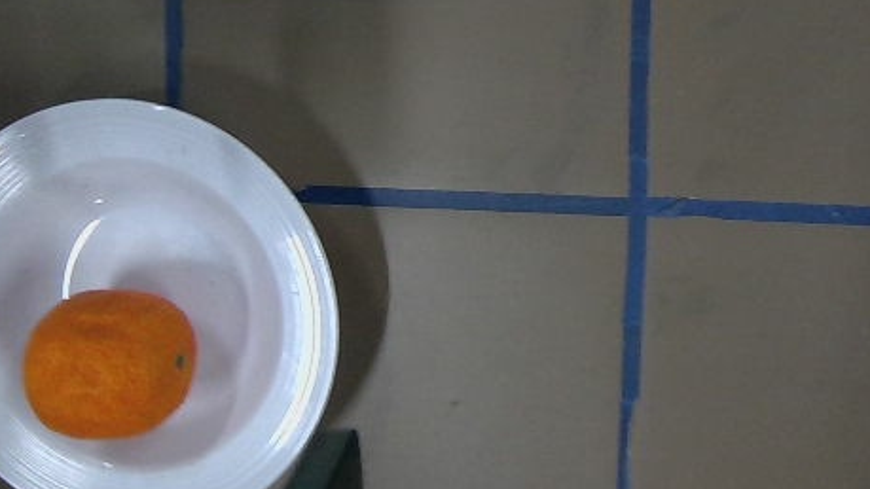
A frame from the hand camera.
Measured at the fingertips, my distance to the orange is 33.6 centimeters.
Measured at the fingertips, my distance to the white round plate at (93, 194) is 39.0 centimeters.
